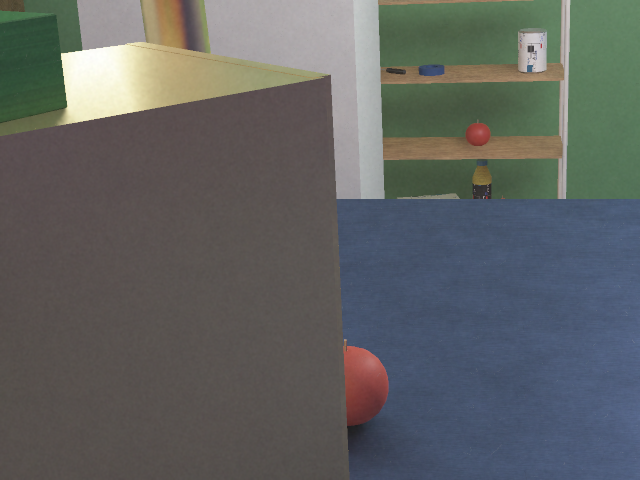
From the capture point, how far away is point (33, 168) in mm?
638

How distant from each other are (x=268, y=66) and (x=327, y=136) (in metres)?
0.081

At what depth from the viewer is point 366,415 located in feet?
3.022

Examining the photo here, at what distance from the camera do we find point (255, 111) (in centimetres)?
72.3

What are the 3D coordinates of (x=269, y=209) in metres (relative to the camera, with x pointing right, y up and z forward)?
(-0.034, 0.021, 0.748)

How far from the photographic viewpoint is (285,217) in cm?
75.8

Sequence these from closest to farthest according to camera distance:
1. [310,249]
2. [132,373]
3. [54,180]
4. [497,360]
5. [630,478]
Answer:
[54,180]
[132,373]
[310,249]
[630,478]
[497,360]

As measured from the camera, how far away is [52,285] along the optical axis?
662mm

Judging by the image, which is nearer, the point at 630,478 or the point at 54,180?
the point at 54,180

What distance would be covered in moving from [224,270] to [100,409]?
121 mm

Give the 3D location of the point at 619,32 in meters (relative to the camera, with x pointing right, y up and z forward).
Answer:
(0.863, 0.598, 3.174)

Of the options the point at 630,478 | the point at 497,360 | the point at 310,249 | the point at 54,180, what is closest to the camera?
the point at 54,180

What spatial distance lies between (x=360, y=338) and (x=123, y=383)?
17.52 inches

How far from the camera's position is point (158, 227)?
69.8 cm

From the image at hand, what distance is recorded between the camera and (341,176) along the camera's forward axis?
2259mm

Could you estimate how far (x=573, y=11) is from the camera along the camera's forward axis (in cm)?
317.6

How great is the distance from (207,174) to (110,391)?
152 millimetres

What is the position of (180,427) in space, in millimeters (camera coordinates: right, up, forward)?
(-94, -127, 743)

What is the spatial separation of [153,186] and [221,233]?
0.063 metres

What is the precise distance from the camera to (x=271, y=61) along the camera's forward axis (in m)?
2.207

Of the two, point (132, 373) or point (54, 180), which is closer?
point (54, 180)

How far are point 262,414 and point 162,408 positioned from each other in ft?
0.276

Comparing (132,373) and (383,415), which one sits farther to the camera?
(383,415)
